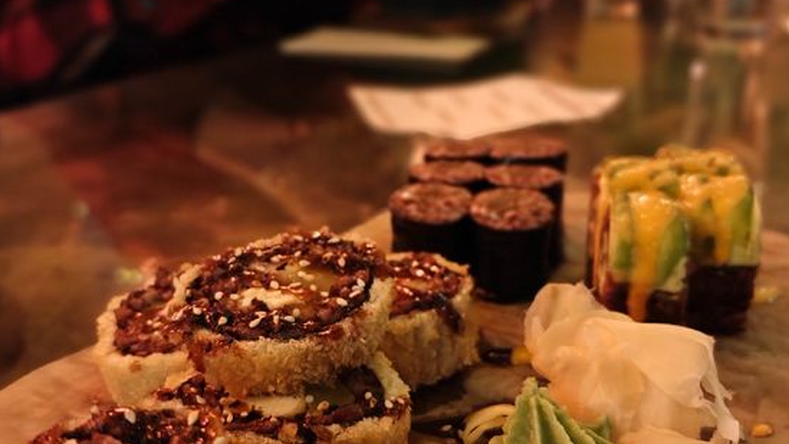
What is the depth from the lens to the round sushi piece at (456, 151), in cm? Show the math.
Edges: (424, 149), (490, 149)
Real size parallel to the image plane ≈ 2.7 cm
Size in pixels = 490 - 424 = 66 px
Focal length ≈ 1200 px
Depth = focal length * real size / size in pixels = 1200 * 2.7 / 66 = 49.1 cm
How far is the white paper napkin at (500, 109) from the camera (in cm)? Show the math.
Edges: (361, 116), (622, 95)
Real size parallel to the image plane ≈ 14.2 cm
Size in pixels = sqrt((622 - 361)^2 + (116 - 95)^2) = 262 px
Depth = focal length * real size / size in pixels = 1200 * 14.2 / 262 = 65.0 cm
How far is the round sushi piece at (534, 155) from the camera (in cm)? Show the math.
Edges: (491, 145), (568, 155)
Real size parallel to the image plane ≈ 3.1 cm
Size in pixels = sqrt((568 - 491)^2 + (155 - 145)^2) = 78 px
Depth = focal length * real size / size in pixels = 1200 * 3.1 / 78 = 47.7 cm
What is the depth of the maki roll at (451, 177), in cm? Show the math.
Edges: (411, 168), (484, 181)
Real size parallel to the image plane ≈ 2.9 cm
Size in pixels = sqrt((484 - 411)^2 + (181 - 168)^2) = 74 px
Depth = focal length * real size / size in pixels = 1200 * 2.9 / 74 = 47.0 cm
